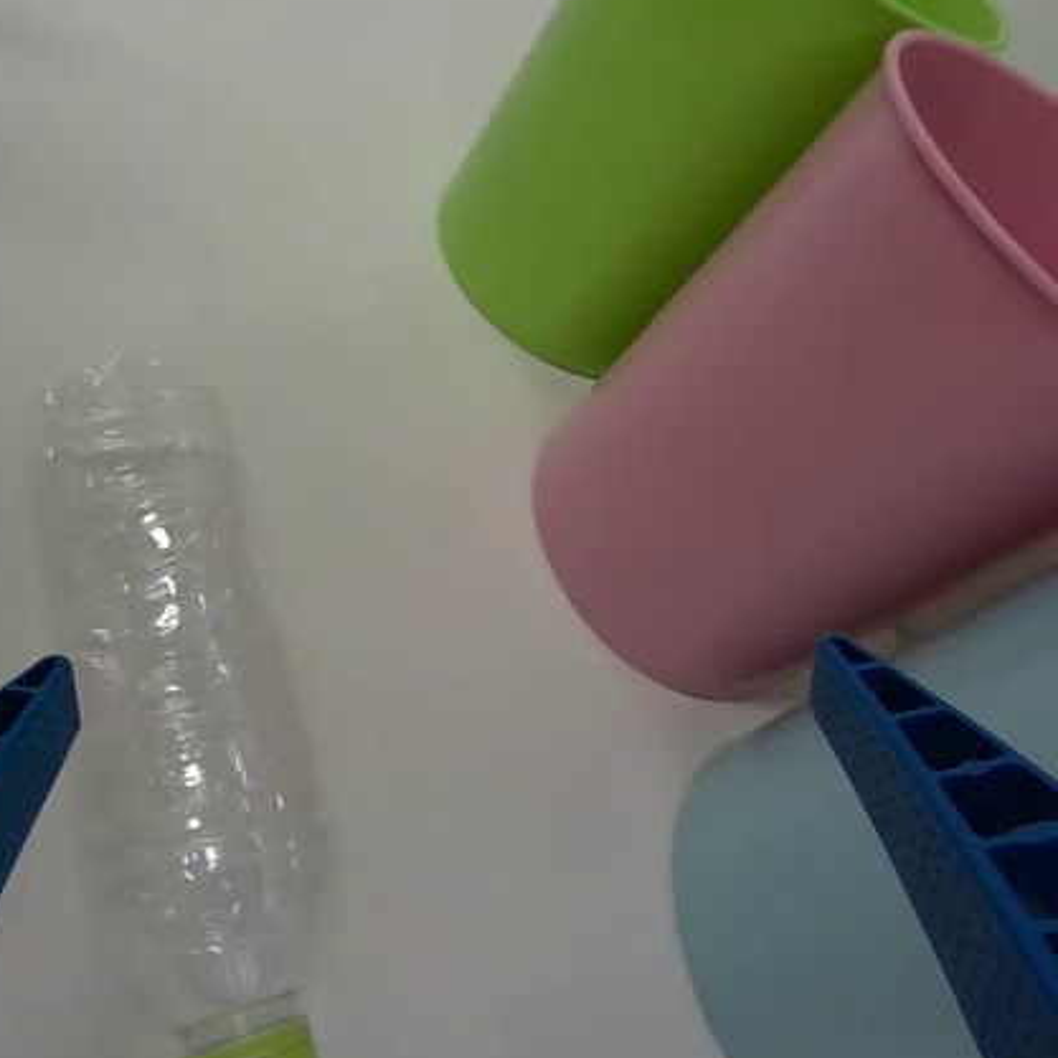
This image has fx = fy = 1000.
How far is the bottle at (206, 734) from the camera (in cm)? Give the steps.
Real size ≈ 6.7 cm
Edges: (86, 759), (295, 717)
Size in the image = √((295 - 86)² + (759 - 717)²) = 213 px
Distance from the camera = focal length × real size / size in the image = 1000 × 6.7 / 213 = 31.5 cm
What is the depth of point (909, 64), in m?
0.335
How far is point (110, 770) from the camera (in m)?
0.295
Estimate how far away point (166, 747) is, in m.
0.306
